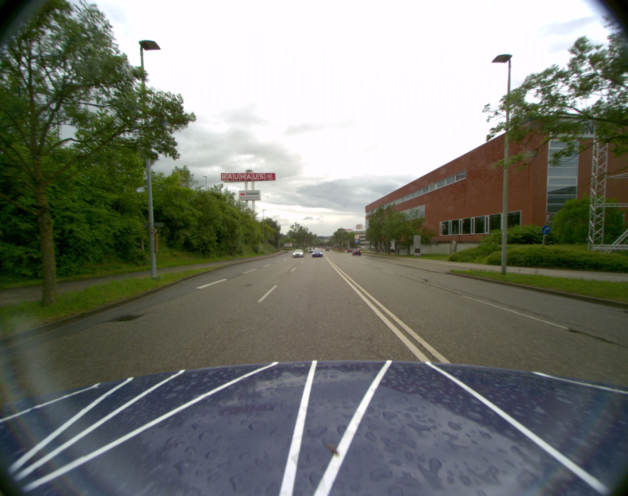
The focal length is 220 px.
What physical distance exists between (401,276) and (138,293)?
12359 millimetres

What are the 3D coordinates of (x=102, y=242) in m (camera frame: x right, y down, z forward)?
(-11.75, -0.47, 12.18)

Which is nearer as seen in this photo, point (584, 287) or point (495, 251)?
point (584, 287)

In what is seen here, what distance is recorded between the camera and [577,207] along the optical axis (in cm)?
1737

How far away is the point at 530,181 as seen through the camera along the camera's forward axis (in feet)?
81.5

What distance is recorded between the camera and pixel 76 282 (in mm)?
10525

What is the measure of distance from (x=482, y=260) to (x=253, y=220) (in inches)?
1607

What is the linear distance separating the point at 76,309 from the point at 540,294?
1430 cm

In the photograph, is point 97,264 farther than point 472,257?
No

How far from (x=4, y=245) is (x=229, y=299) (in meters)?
10.4

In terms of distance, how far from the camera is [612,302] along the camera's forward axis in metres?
6.20

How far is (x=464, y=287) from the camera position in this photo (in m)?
9.54

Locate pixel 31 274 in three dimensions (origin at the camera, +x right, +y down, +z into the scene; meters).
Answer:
(-12.48, 1.07, 9.70)

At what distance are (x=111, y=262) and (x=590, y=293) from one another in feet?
76.2

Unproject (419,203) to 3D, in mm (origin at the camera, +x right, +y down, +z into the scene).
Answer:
(22685, -10228, 47928)

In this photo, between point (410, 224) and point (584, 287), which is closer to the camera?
point (584, 287)

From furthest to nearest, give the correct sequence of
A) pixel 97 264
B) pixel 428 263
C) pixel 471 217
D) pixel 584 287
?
pixel 471 217 > pixel 428 263 > pixel 97 264 > pixel 584 287

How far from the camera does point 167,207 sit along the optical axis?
66.8 ft

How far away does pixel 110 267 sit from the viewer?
45.0ft

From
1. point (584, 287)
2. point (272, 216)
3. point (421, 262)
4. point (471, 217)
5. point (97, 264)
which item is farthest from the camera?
point (272, 216)

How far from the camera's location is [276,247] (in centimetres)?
7815

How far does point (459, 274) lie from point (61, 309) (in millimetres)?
16449

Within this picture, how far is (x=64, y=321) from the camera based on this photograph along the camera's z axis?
5.03 m
